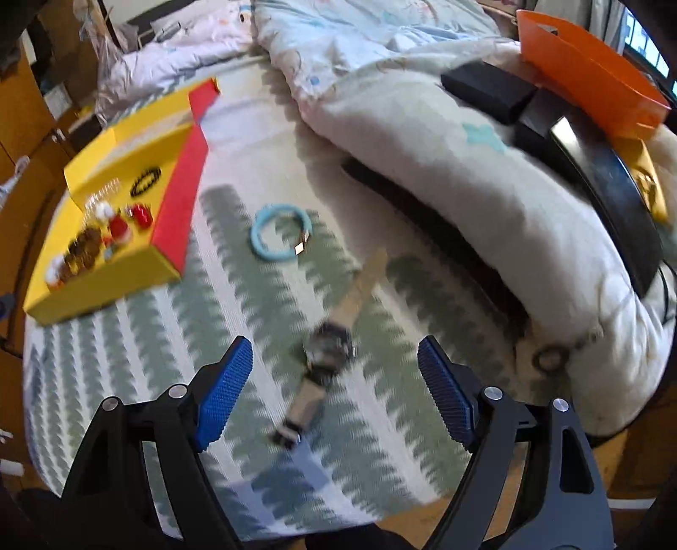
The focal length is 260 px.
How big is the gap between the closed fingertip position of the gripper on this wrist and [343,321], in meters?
0.08

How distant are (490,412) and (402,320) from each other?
15.1 cm

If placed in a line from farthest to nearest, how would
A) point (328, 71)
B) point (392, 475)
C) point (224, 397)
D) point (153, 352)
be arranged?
point (328, 71), point (153, 352), point (392, 475), point (224, 397)

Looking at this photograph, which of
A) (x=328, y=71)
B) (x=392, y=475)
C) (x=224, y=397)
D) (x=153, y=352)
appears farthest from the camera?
(x=328, y=71)

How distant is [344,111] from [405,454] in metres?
0.34

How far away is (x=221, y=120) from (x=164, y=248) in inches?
13.00

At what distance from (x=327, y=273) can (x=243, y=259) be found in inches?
3.20

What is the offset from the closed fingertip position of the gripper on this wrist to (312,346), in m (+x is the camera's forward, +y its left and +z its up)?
(0.050, 0.016, -0.016)

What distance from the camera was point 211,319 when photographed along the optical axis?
214mm

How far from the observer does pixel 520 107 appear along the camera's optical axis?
16.5 centimetres

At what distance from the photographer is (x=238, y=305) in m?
0.22

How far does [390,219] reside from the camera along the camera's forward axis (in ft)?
0.90

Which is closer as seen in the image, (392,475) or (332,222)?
(392,475)

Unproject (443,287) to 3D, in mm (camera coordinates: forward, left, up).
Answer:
(231, -102, -14)

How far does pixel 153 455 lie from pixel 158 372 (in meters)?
0.09

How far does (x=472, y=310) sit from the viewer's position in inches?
8.50

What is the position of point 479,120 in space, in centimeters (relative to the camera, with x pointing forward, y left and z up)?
(18.0, -13.0, 13.6)

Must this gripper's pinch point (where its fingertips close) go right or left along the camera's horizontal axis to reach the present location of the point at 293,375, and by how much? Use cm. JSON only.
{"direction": "left", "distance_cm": 3.3}

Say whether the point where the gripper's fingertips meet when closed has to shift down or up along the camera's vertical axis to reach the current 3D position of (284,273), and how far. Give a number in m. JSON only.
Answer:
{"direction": "up", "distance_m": 0.035}

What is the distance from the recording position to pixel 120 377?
0.19m

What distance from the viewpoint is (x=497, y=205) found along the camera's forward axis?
149 mm

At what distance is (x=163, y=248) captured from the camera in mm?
193

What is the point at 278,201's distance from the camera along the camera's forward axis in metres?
0.28

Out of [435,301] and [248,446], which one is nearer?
[248,446]

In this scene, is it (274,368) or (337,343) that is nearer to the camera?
(337,343)

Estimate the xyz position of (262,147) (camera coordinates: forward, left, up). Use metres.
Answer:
(0.336, 0.103, 0.180)
